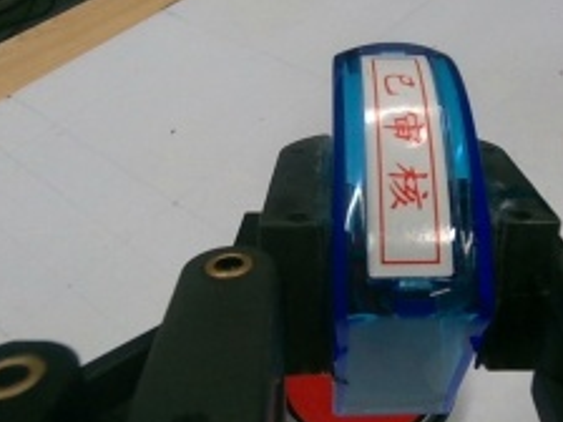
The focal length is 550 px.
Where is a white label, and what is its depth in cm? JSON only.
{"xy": [408, 219], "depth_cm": 7.7}
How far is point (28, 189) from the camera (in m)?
0.275
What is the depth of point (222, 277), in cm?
7.1
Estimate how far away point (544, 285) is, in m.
0.082
